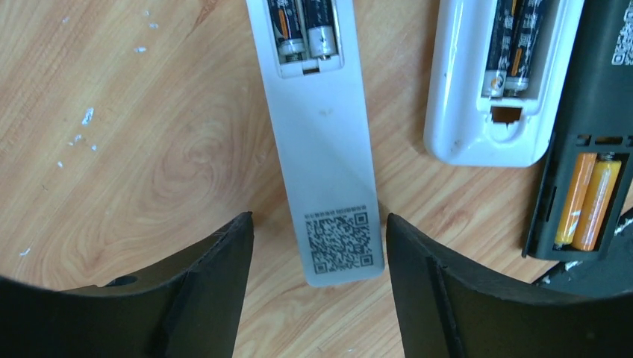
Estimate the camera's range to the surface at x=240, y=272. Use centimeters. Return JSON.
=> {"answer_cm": 12.4}
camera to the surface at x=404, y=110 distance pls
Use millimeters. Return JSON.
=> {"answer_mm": 138}
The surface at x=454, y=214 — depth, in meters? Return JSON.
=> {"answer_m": 0.153}
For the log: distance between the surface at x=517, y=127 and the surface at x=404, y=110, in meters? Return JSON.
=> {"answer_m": 0.043}
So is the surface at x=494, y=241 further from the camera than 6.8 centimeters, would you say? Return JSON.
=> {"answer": true}
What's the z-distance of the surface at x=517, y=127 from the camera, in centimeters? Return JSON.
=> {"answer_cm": 12.1}
